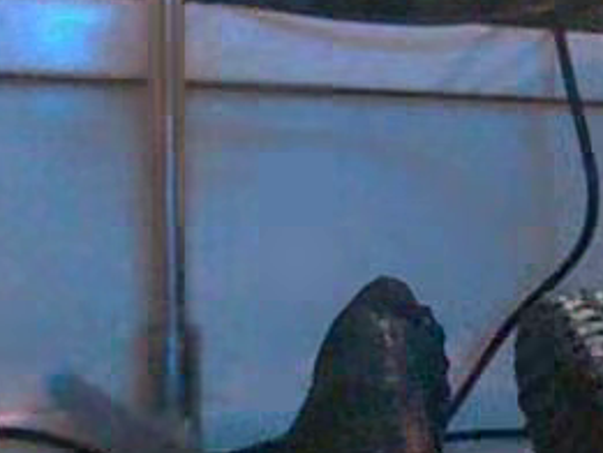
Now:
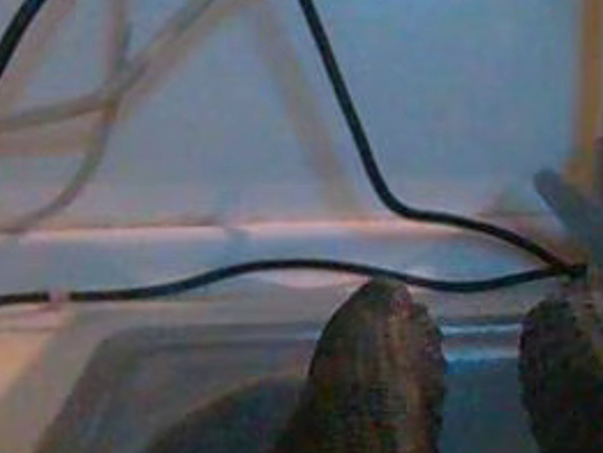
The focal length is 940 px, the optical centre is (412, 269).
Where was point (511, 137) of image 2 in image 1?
[44, 323]
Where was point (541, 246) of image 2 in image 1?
[92, 447]
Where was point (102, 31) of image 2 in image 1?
out of view
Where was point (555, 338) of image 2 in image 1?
on the gripper
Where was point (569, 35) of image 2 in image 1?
[108, 208]
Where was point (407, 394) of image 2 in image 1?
on the gripper
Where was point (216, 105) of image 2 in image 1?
out of view
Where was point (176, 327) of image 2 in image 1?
out of view
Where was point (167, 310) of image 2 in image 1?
out of view
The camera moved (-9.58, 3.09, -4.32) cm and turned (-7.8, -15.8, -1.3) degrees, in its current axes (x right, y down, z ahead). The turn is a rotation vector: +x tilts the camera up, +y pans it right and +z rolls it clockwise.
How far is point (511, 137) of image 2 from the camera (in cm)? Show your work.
Match in image 1: (44, 323)
Lens distortion: small
With the camera's turn undone = (44, 323) rotated by (7.8, 15.8, 1.3) degrees = (320, 190)
Disparity in x = 320 - 511 = -191 px
Pixels from centre = 320 - 412 = -92 px
Depth = (focal length · move right - pixels from centre · move ahead) / disparity = (940 · (-9.58) - (-92) · (-4.32)) / (-191) = (-9005.2 - 397.44) / (-191) = -9402.64 / (-191) = 49.2 cm
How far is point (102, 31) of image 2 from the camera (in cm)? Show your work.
Match in image 1: out of view, so can't triangulate
Depth ≈ 45.2 cm
